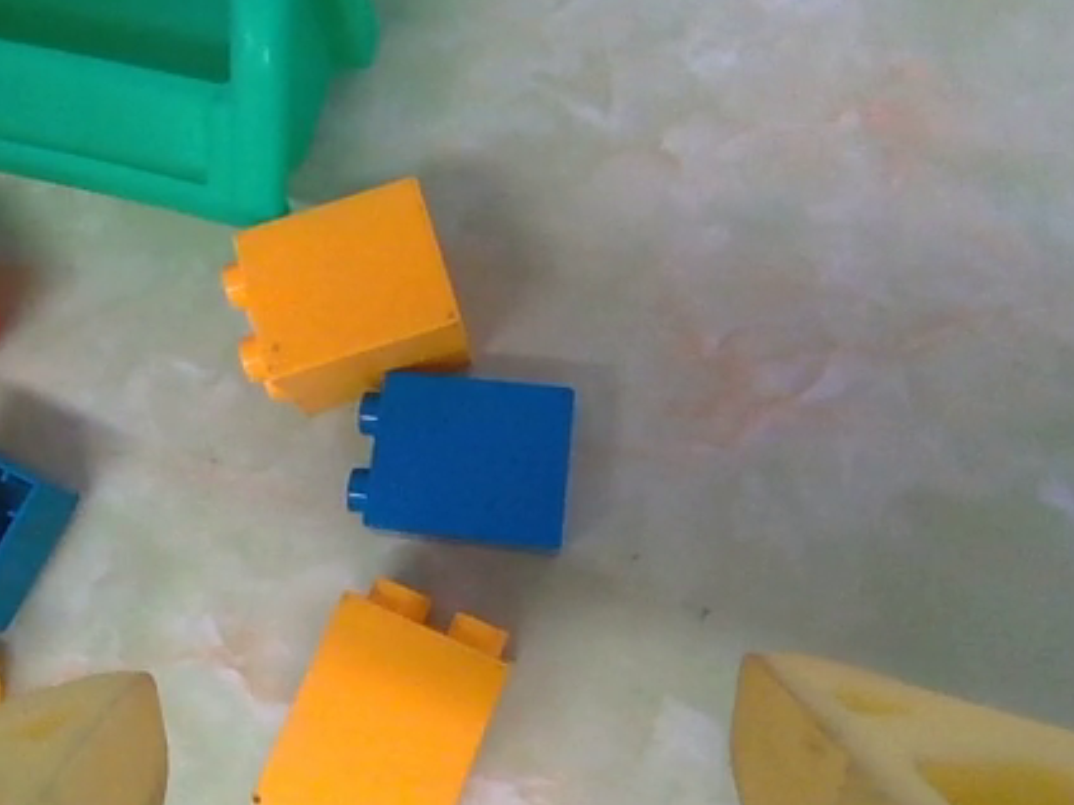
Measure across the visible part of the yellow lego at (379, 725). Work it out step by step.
Physical span: about 3.1 cm
Edge pixels: (299, 690), (471, 765)
Span in pixels = sqrt((471 - 299)^2 + (765 - 690)^2) = 188 px
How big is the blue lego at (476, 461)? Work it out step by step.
Physical span: about 3.7 cm
Edge pixels: (373, 452), (565, 469)
Span in pixels = sqrt((565 - 373)^2 + (469 - 452)^2) = 193 px
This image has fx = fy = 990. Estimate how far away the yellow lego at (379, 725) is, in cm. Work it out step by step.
Distance = focal length * physical span / span in pixels = 990 * 3.1 / 188 = 16.3 cm
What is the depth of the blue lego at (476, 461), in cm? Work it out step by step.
Distance = focal length * physical span / span in pixels = 990 * 3.7 / 193 = 19.0 cm
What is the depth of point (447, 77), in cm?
23.6
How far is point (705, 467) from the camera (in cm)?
20.2
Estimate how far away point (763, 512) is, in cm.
19.8
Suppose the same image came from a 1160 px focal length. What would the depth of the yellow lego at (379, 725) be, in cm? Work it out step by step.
Distance = focal length * physical span / span in pixels = 1160 * 3.1 / 188 = 19.1 cm
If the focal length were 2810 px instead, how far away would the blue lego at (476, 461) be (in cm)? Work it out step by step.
Distance = focal length * physical span / span in pixels = 2810 * 3.7 / 193 = 53.9 cm
